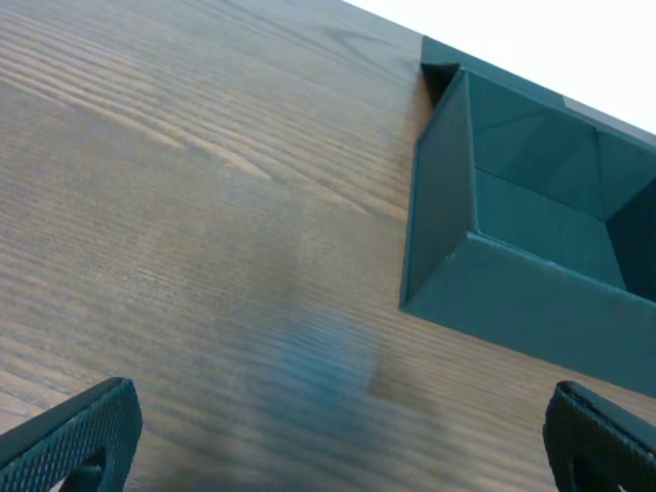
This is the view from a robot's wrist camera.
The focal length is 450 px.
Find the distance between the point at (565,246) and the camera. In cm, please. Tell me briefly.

I'd estimate 36.4 centimeters.

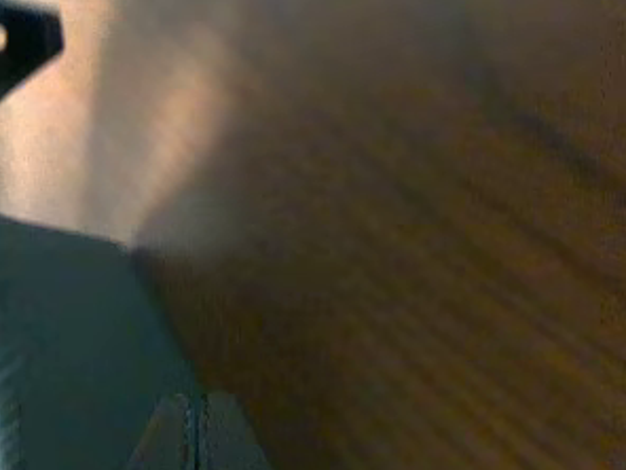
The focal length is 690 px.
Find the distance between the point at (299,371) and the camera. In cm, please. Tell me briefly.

I'd estimate 20.1 centimeters.

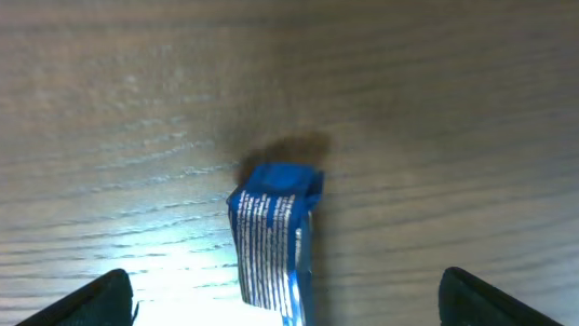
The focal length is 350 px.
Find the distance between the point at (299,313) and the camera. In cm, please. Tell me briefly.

I'd estimate 11.3 centimeters.

